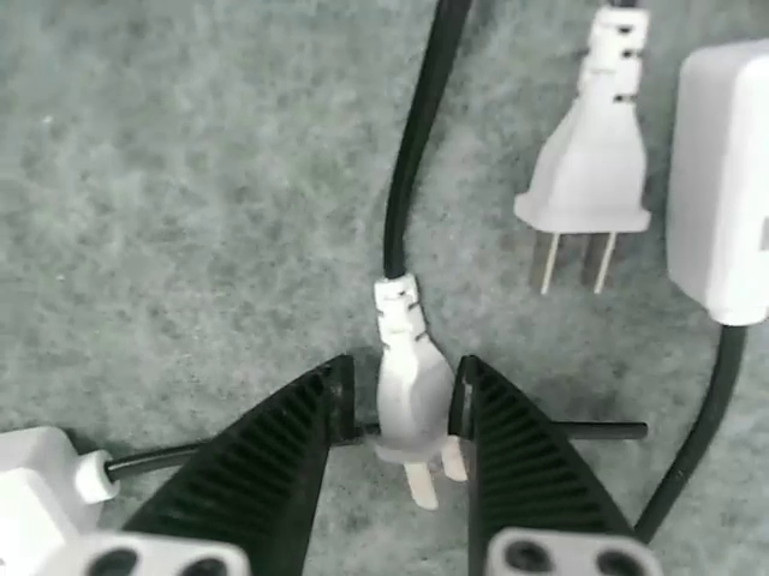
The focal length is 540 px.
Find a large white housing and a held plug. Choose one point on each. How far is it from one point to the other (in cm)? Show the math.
Large white housing: at (727, 180), depth ≈ 9.9 cm
Held plug: at (411, 385), depth ≈ 12.2 cm
Gap in the image plane ≈ 7.1 cm
Depth gap = 12.2 − 9.9 = 2.3 cm
Total distance = √(gap in the image plane² + depth gap²) = √(7.1² + 2.3²) = 7.5 cm
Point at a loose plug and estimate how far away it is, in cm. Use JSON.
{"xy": [588, 175], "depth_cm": 10.1}
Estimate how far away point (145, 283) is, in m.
0.113
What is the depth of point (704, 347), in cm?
13.6
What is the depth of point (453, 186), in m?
0.112
